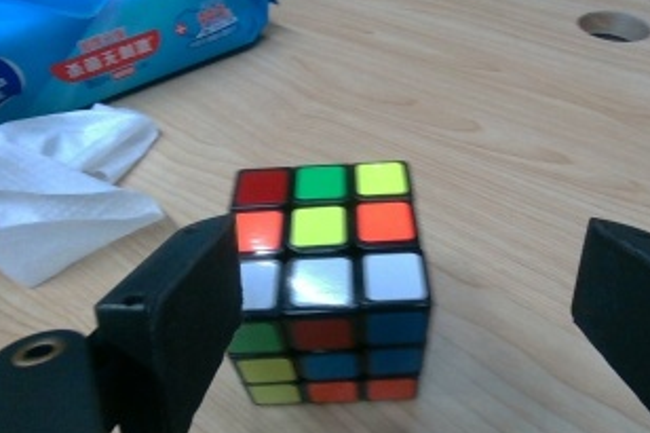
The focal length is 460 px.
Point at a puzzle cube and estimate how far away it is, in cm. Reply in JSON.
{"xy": [328, 281], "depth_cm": 11.7}
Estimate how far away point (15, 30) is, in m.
0.225
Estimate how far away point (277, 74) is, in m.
0.296
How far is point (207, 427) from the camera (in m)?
0.147
